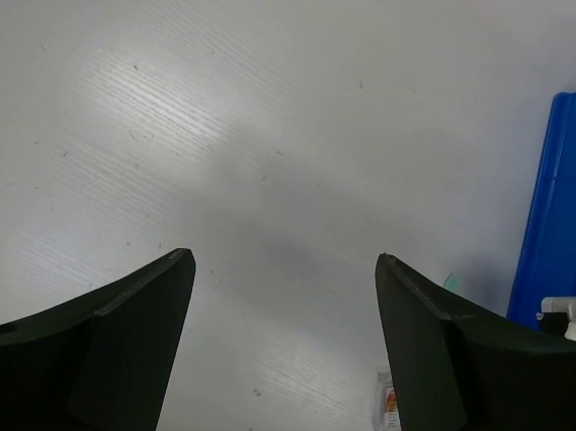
Q1. For this image, determine the depth of the spot at pixel (x=506, y=21). [mm] Leave out the unit.
A1. 370

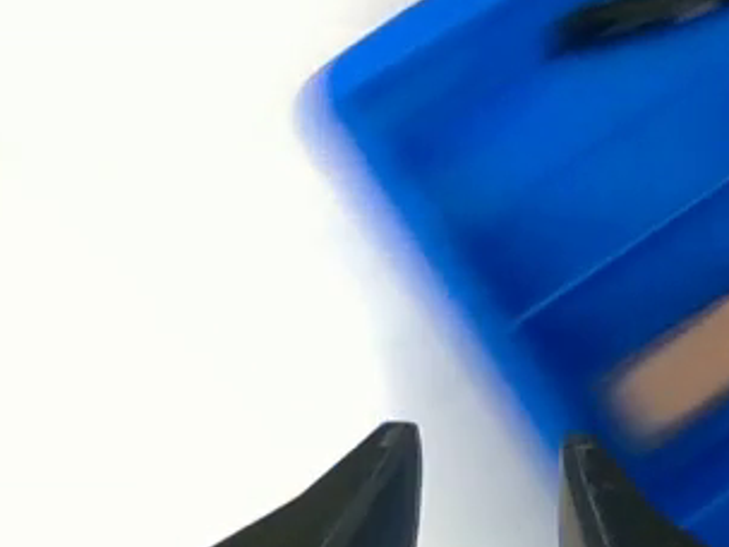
Q2. For this image, determine the depth of the spot at pixel (x=87, y=320). [mm] Leave out the unit.
A2. 354

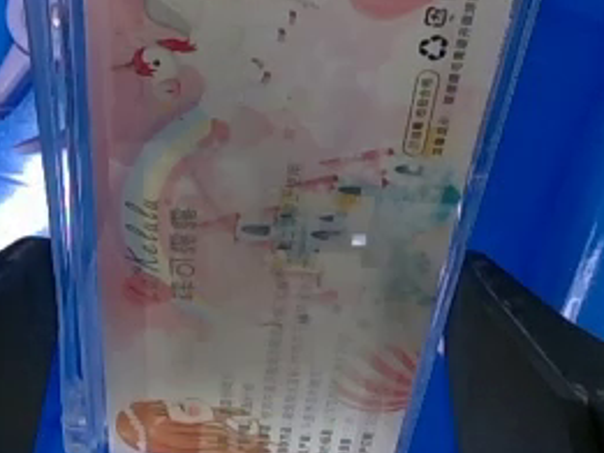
Q3. For this image, determine the depth of the spot at pixel (x=209, y=257). [mm] Leave out the unit.
A3. 130

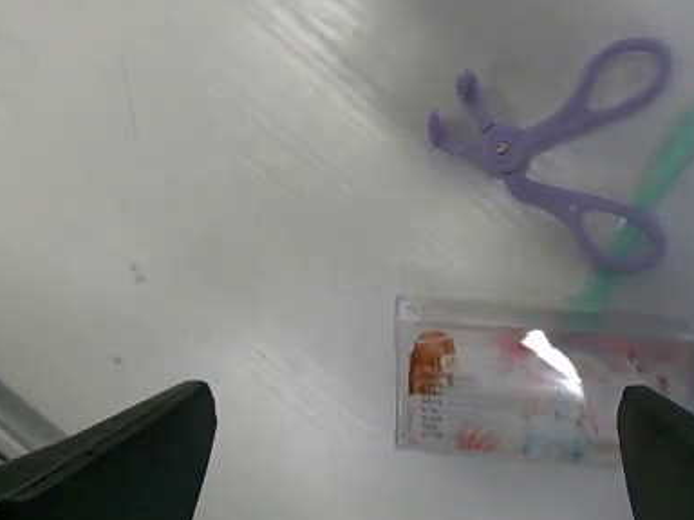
Q4. For this image, determine the depth of the spot at pixel (x=418, y=309). [mm] Leave out the unit.
A4. 281

